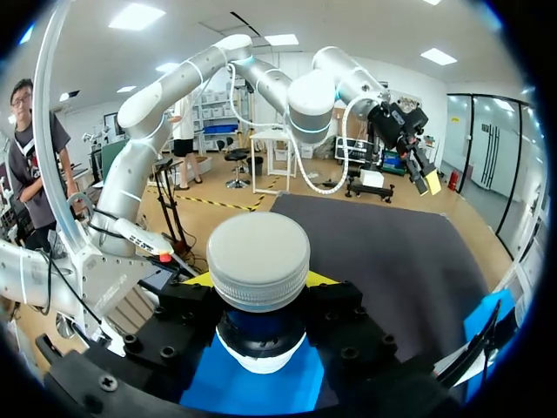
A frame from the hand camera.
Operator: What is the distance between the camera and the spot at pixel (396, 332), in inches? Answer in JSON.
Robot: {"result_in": 7.5}
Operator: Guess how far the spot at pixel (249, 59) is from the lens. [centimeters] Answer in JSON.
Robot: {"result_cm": 45.9}
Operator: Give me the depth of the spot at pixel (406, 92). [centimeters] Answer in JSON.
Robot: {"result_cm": 268.4}
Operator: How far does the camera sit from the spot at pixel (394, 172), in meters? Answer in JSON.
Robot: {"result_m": 3.132}
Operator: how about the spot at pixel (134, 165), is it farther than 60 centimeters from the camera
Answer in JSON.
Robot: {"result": false}
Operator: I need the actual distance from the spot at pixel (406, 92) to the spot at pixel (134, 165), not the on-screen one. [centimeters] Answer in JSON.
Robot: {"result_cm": 481.3}
